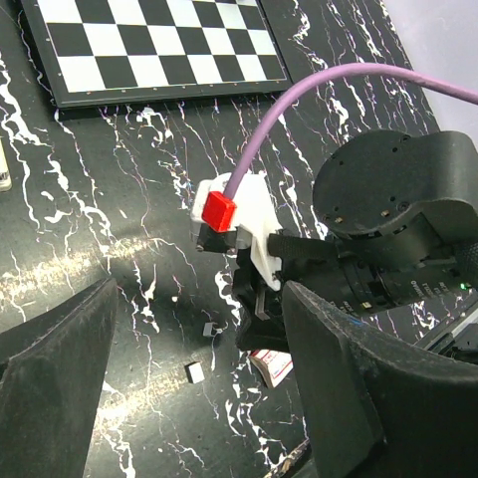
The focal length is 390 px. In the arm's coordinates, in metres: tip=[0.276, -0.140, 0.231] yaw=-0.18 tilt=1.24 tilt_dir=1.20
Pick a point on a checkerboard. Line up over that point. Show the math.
Checkerboard: at (108, 52)
Going straight down, the gripper lands at: (74, 331)
Error right in the image: about -0.004 m
Error up in the image: about 0.268 m
Image right, in the arm's axes = (cos(yaw), sin(yaw)) = (cos(-0.18), sin(-0.18)) = (0.984, -0.179)
Image up, in the arm's axes = (-sin(yaw), cos(yaw)) = (0.179, 0.984)
Move = error right * image right + error up * image up = -0.004 * (0.984, -0.179) + 0.268 * (0.179, 0.984) = (0.044, 0.264) m
Target = tip + move = (0.276, -0.140) + (0.044, 0.264) = (0.320, 0.124) m
Length of the move = sqrt(0.044^2 + 0.264^2) = 0.268 m
Lined up to begin with (within 0.02 m)? 0.268 >= 0.02, so no
